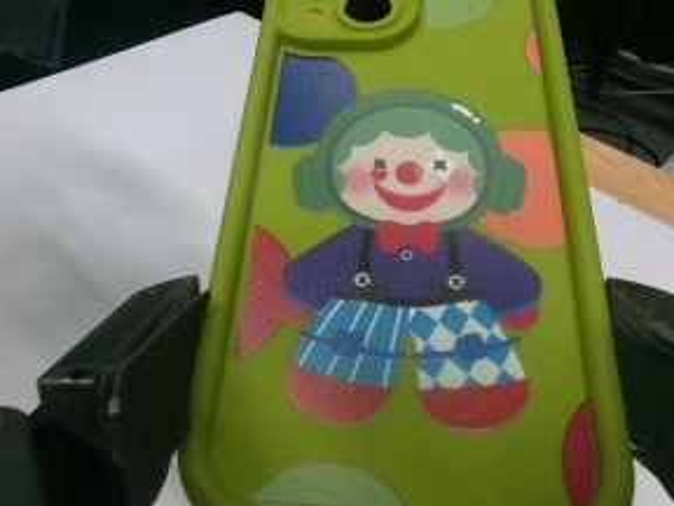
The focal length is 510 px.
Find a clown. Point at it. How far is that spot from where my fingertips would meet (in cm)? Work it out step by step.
Where the fingertips would meet: pixel (385, 309), depth ~ 11.2 cm
Clown: pixel (406, 277), depth ~ 8.7 cm
Ahead = object depth - fingertip depth = 8.7 - 11.2 = -2.5 cm
Right of the fingertips ~ 0.1 cm
Down from the fingertips ~ -0.7 cm
Total distance = sqrt(ahead**2 + right**2 + down**2) = sqrt((-2.5)**2 + 0.1**2 + (-0.7)**2) = 2.6 cm
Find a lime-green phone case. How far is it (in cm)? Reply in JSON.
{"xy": [410, 413], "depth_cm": 7.8}
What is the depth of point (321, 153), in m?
0.099
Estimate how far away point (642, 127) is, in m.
1.596
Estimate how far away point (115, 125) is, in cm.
36.5
